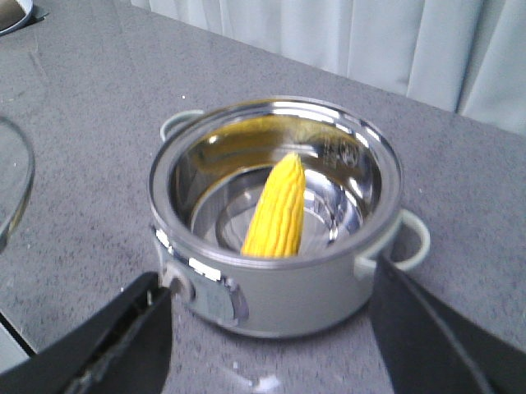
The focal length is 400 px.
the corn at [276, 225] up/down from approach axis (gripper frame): down 0.10 m
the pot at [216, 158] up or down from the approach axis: down
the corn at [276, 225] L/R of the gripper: right
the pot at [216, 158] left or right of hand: left
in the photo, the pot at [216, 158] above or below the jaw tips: above
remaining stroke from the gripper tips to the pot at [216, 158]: 0.35 m
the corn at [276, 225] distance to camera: 0.38 m
